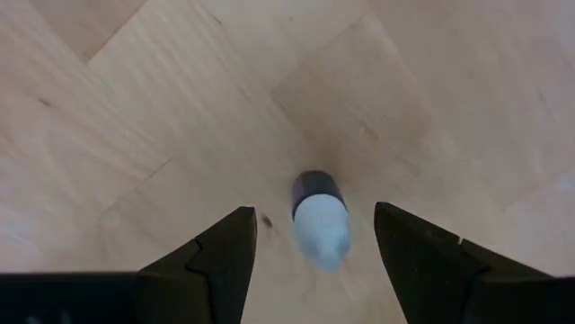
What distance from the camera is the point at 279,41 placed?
10.5 cm

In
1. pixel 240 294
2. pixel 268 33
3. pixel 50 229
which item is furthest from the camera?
pixel 50 229

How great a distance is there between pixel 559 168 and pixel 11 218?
0.230m

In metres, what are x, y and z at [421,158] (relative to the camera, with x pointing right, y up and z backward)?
(0.053, 0.002, -0.116)

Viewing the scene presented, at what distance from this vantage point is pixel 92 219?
12.4cm

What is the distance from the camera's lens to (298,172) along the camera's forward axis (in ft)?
0.386

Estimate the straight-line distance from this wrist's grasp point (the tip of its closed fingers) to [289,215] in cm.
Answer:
1.7

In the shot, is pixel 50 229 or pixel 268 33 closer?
pixel 268 33

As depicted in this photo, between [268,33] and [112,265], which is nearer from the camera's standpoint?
[268,33]

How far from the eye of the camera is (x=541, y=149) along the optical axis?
0.114 metres

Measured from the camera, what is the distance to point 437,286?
7.0 centimetres

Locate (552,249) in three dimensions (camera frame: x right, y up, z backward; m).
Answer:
(0.115, -0.038, -0.126)

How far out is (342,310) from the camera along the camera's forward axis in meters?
0.136

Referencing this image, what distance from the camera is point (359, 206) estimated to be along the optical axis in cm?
12.1

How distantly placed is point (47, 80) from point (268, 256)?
0.111 metres

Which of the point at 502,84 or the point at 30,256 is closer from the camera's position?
the point at 502,84

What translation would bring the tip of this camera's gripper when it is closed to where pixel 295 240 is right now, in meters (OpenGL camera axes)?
(-0.008, -0.015, -0.017)

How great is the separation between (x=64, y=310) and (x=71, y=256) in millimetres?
119

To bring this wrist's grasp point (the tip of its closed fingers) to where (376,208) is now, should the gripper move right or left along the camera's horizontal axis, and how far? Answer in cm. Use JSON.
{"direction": "right", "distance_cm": 2.1}

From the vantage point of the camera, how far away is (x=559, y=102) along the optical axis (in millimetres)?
109

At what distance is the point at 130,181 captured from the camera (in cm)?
11.9

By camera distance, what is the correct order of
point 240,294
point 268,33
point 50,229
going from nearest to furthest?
1. point 240,294
2. point 268,33
3. point 50,229

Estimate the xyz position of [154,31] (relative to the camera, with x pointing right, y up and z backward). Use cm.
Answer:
(-4.9, 4.7, -10.4)

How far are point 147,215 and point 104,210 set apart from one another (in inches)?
0.73

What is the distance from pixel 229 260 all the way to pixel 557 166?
13.3 cm

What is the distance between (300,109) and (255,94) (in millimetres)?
18

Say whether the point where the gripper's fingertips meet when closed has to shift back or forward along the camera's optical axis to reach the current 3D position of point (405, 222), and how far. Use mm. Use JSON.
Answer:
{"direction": "back", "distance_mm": 23}
